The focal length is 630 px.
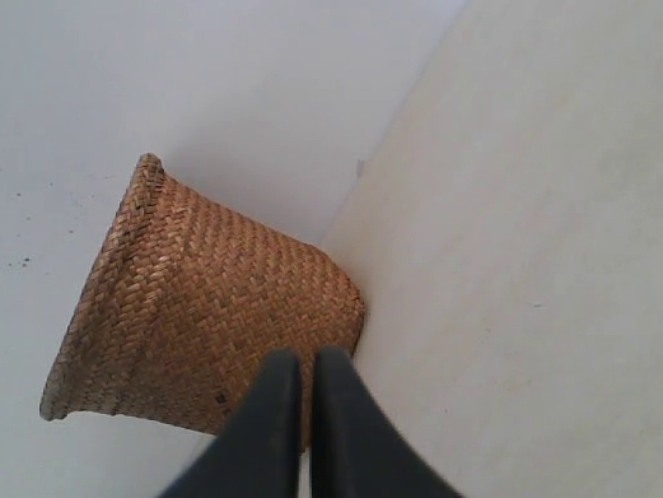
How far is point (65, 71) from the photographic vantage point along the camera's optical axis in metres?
0.633

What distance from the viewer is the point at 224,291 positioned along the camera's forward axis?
0.528 meters

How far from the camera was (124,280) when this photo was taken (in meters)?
0.489

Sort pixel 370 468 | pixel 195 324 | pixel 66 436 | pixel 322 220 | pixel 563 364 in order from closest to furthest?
pixel 370 468 → pixel 563 364 → pixel 195 324 → pixel 322 220 → pixel 66 436

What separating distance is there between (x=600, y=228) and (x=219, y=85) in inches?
17.03

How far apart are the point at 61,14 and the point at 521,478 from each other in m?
0.565

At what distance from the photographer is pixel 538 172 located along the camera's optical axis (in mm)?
421

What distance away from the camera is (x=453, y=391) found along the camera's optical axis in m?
0.426

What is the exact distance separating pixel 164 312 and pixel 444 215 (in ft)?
0.791

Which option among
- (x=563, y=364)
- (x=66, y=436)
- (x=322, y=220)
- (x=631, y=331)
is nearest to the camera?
(x=631, y=331)

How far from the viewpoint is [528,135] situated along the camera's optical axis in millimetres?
446

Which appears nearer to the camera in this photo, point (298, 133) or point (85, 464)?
point (298, 133)

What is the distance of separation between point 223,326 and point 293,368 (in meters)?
0.428

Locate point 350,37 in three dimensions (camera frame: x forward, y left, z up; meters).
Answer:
(0.635, -0.019, 0.216)

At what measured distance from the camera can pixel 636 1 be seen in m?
0.389

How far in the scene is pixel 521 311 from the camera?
390 mm

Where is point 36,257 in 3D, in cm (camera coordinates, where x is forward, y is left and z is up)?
(77.2, 36.7, -1.1)

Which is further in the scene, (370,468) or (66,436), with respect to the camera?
(66,436)

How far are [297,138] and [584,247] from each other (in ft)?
1.324

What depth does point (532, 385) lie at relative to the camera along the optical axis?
0.361 metres

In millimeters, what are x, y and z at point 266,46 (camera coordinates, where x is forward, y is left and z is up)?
(633, 66, 207)

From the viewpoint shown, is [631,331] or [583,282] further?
[583,282]

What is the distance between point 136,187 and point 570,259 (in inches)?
13.37
